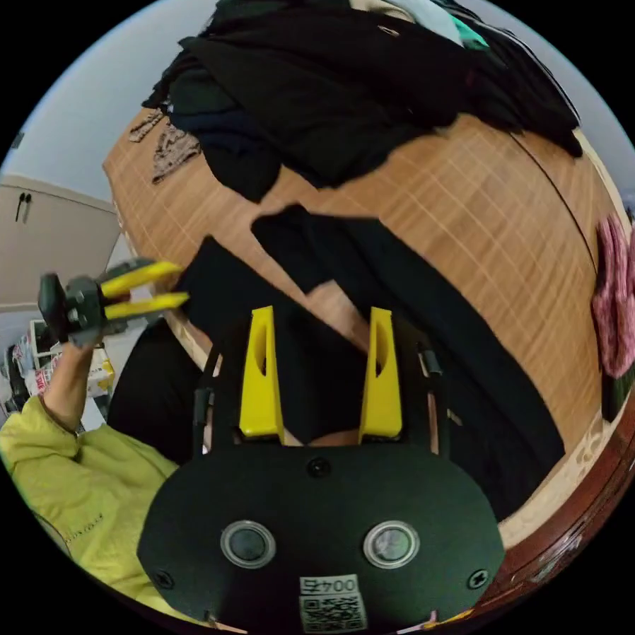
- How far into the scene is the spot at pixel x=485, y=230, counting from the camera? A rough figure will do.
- Roughly 23 centimeters.
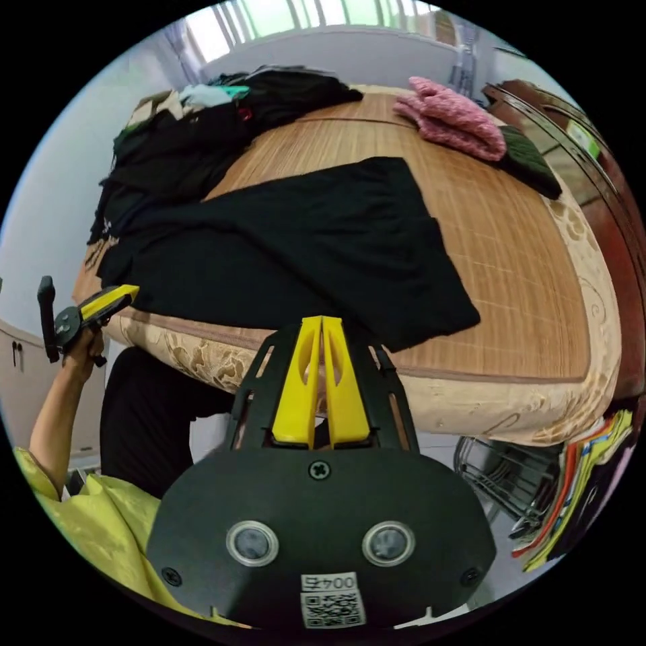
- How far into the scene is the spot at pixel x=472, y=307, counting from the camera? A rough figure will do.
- Roughly 25 centimeters.
